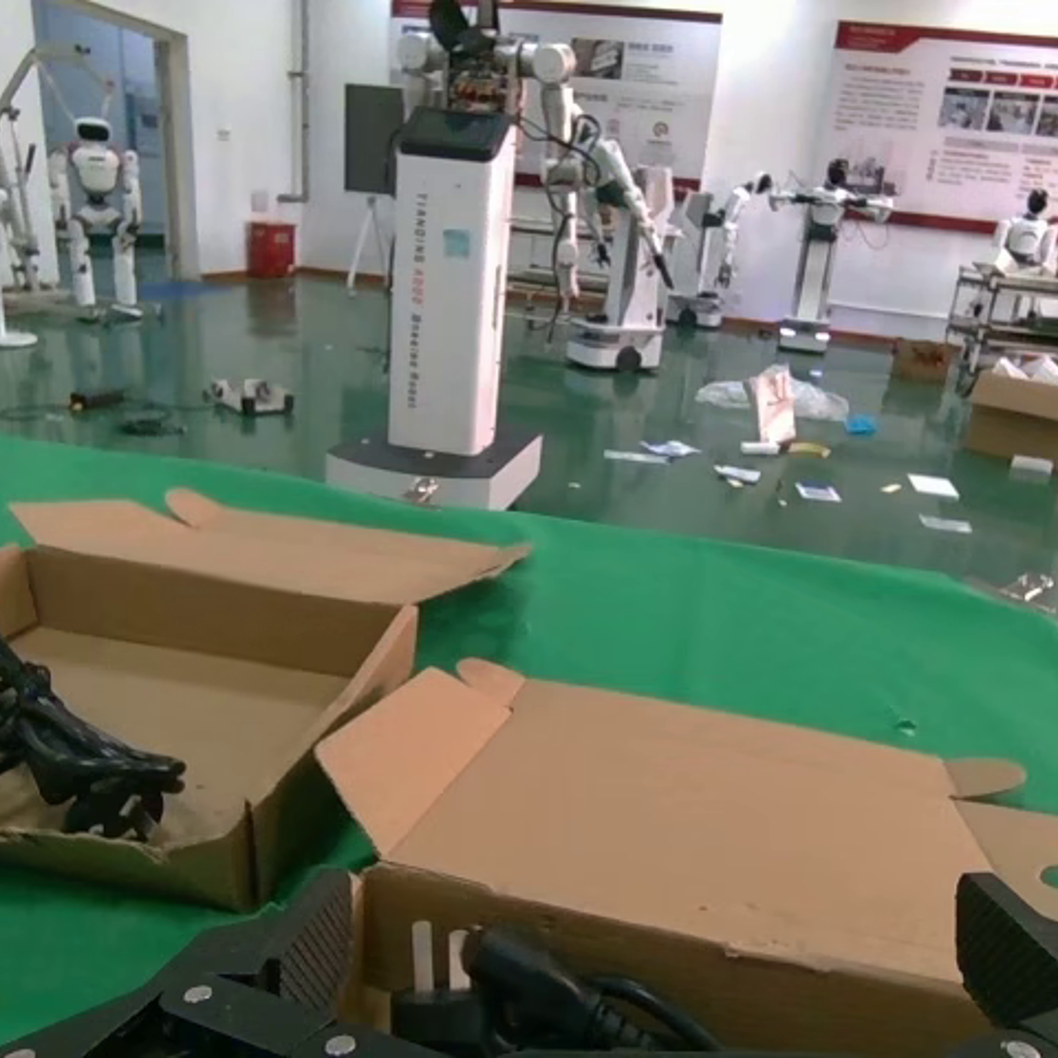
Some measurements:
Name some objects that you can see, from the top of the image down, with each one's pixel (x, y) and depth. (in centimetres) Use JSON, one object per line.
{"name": "black tripod screen", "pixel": [373, 115], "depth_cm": 649.0}
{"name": "white humanoid robot", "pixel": [109, 179], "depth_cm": 533.2}
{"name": "red box", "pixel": [270, 245], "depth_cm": 669.4}
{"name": "white humanoid robot", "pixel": [704, 258], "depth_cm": 674.5}
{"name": "white humanoid robot", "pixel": [807, 329], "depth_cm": 667.4}
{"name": "white humanoid robot", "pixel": [629, 331], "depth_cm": 564.3}
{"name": "white mobile robot", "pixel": [441, 441], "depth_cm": 267.6}
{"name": "black power plug", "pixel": [450, 1019], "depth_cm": 25.8}

